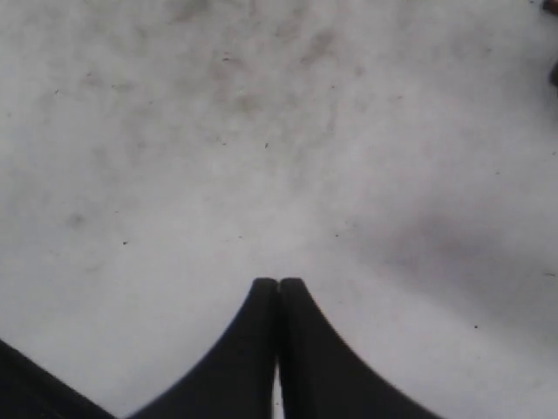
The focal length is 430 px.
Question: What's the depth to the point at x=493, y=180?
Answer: Close to 7.0 in.

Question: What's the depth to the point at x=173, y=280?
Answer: Close to 9.6 in.

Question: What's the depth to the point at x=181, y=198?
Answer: Close to 9.0 in.

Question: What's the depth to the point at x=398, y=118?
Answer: Close to 7.3 in.

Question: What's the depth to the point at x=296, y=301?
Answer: Close to 3.9 in.

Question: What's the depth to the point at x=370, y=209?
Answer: Close to 7.8 in.

